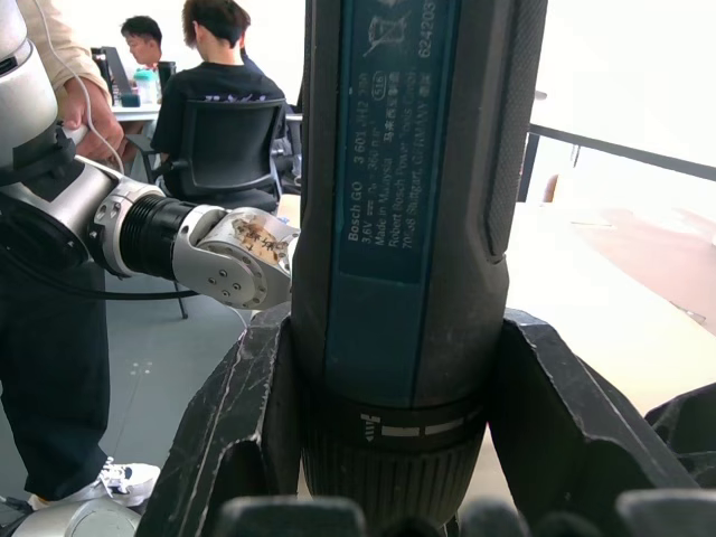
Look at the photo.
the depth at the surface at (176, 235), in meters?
That's 0.271 m.
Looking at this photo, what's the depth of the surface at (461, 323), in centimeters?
About 6.7 cm from the camera.
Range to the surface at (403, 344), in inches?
2.6 in, roughly.
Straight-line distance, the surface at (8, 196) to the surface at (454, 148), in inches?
Looks like 11.9 in.
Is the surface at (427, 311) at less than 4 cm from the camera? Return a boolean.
False
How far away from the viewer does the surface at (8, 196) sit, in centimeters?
About 26.0 cm from the camera.
